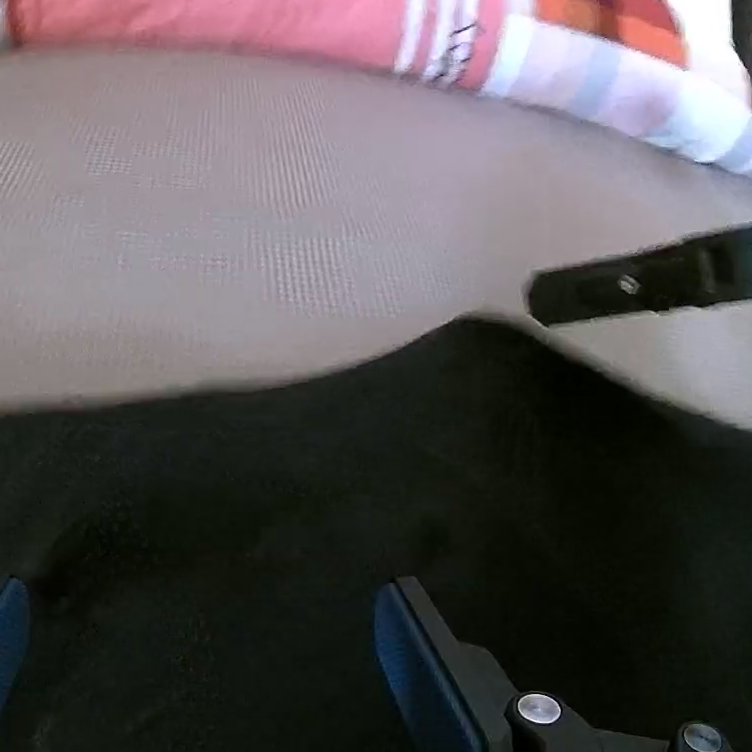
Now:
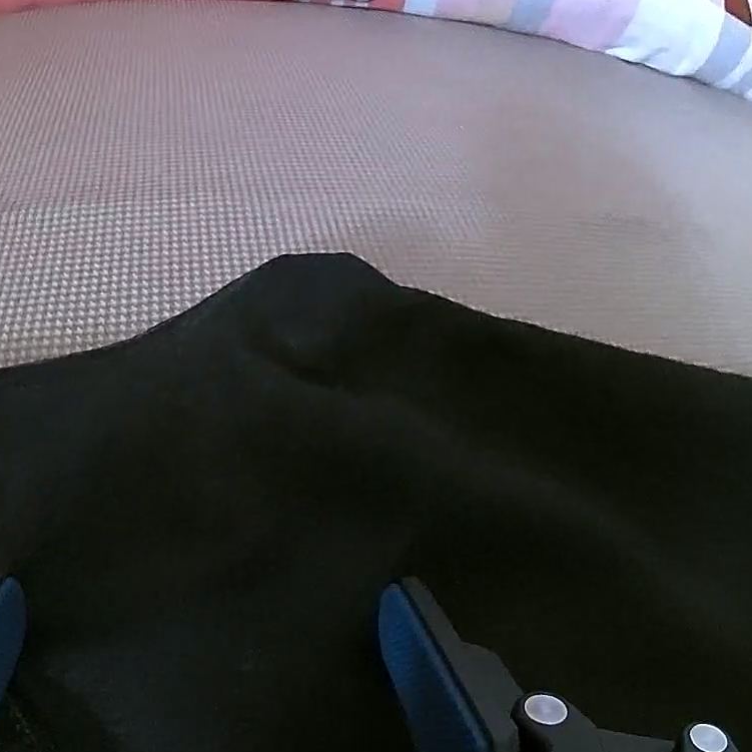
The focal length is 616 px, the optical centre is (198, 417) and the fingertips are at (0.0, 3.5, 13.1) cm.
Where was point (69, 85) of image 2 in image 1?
[186, 125]
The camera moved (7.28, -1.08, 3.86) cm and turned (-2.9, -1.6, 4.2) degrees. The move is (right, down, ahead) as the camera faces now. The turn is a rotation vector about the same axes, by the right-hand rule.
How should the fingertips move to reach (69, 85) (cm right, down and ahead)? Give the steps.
Match in image 1: (186, 125)
Lens distortion: too large to triangulate
Estimated depth ≈ 27.0 cm
Right of the camera ≈ -6.4 cm
Down from the camera ≈ -16.5 cm
From the fingertips = (right, down, depth) − fingertips = (-6.4, -16.5, 27.0) − (0.0, 3.5, 13.1) = (-6.4, -20.0, 13.9) cm
Is that point where the fingertips would close? no
